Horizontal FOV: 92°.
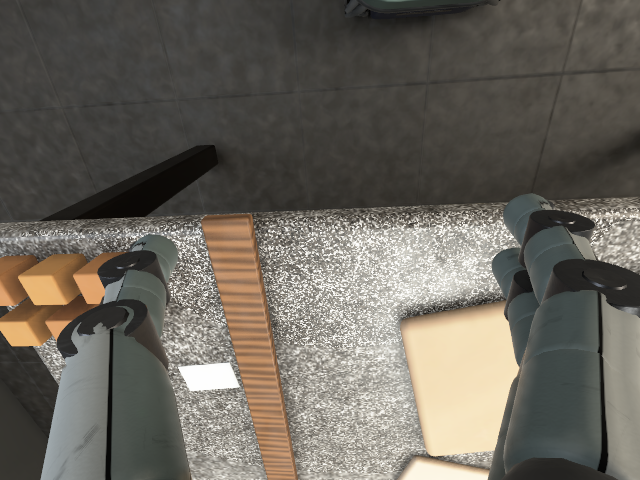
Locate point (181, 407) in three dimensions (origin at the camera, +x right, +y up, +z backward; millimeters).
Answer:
(-251, -304, -561)

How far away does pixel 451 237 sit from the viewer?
0.381 m

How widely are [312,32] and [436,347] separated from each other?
3.010 feet

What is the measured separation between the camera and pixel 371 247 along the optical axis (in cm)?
39.3

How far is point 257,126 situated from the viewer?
3.406ft

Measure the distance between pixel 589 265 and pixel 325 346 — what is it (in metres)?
0.438

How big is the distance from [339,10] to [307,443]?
108.8 centimetres

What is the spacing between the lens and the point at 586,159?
104.1 cm

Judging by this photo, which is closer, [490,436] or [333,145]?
[490,436]

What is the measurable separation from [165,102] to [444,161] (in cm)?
95.4

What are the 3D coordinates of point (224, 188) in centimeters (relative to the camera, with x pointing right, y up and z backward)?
(-35.3, 19.0, -114.4)

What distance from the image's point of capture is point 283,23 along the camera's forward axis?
0.903m

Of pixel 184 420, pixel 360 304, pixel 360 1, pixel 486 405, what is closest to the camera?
pixel 360 304

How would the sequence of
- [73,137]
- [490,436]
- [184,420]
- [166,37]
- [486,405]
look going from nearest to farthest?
[486,405], [490,436], [184,420], [166,37], [73,137]

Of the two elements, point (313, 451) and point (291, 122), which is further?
point (291, 122)

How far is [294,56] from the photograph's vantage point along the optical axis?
940mm

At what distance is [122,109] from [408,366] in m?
1.158

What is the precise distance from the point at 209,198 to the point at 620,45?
4.501 ft

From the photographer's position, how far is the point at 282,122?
1.029 m

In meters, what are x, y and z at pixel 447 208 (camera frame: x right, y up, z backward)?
(0.161, 0.040, -0.390)

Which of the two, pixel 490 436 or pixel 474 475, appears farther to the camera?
pixel 474 475

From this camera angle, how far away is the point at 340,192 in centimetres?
113.2

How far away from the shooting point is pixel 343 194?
1.135 metres
